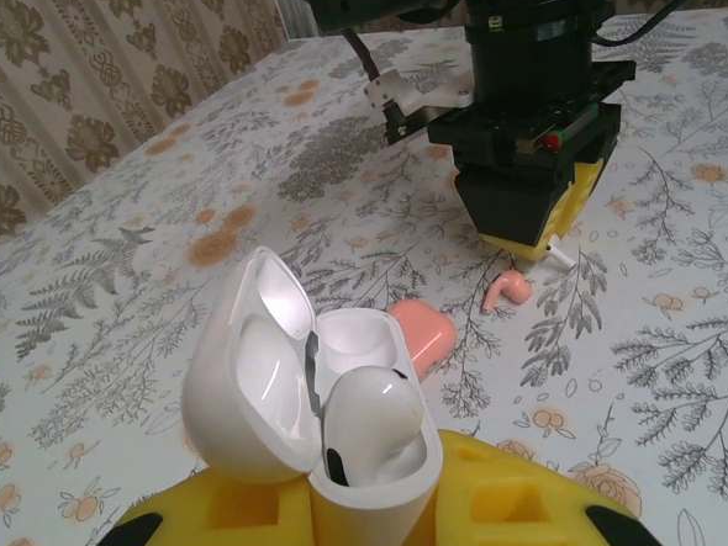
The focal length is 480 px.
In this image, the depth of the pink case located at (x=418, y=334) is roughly 0.258 metres.
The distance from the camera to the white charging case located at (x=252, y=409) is 0.060 metres.
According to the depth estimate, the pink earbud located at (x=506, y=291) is 0.283 metres from the camera.
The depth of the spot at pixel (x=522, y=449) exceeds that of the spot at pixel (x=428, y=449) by 0.150 metres.
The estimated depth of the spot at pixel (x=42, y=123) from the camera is 0.555 metres.
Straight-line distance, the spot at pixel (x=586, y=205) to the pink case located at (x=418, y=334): 0.165 metres.
